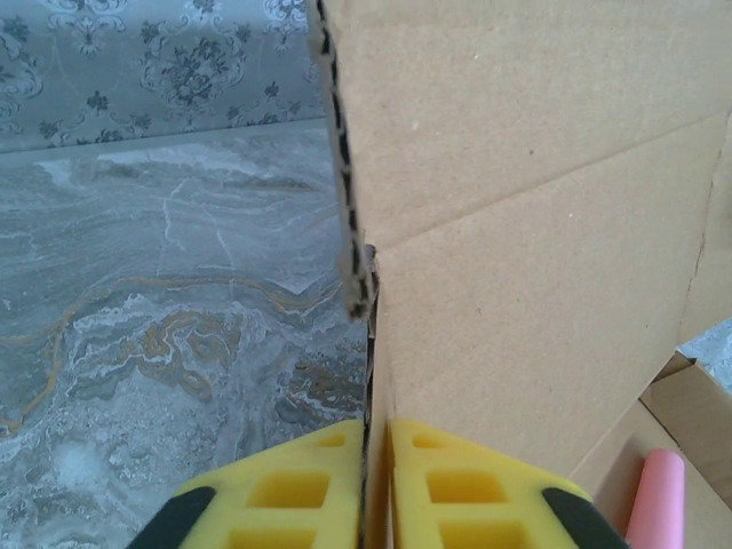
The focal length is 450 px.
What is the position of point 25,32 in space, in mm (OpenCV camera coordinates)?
(-166, -116, 213)

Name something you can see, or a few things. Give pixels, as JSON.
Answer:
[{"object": "thin cardboard panel", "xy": [515, 286]}]

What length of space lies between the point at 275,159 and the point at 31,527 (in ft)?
0.786

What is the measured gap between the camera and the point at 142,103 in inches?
10.98

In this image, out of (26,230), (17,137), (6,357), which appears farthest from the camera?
(17,137)

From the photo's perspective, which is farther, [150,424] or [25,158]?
[25,158]

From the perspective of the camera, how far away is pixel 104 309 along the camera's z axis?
22.2cm

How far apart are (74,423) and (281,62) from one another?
252mm

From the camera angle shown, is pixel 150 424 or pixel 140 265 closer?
pixel 150 424

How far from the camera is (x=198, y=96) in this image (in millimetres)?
298

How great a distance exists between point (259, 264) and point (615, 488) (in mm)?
253

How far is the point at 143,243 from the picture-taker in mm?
248

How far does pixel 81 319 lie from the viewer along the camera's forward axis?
0.706 feet

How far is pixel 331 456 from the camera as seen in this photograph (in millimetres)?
72

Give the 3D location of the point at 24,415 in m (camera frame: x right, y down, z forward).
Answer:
(-0.147, 0.059, 0.188)

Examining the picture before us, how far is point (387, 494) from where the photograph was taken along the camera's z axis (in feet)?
0.249

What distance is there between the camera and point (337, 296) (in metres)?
0.280

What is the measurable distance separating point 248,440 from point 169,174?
168 mm
